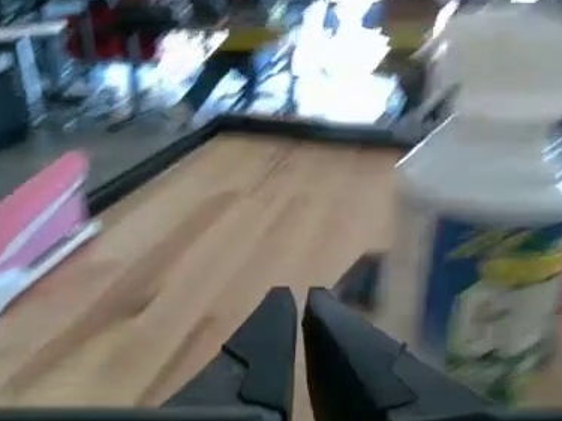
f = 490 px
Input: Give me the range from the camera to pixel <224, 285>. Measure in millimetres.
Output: That's 341 millimetres.
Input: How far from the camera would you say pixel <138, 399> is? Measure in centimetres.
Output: 25.4 centimetres.
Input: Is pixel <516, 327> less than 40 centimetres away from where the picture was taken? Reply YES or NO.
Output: YES
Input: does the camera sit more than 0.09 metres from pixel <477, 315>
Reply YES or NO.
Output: YES
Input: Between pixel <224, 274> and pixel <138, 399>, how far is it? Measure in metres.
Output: Just about 0.118 metres.
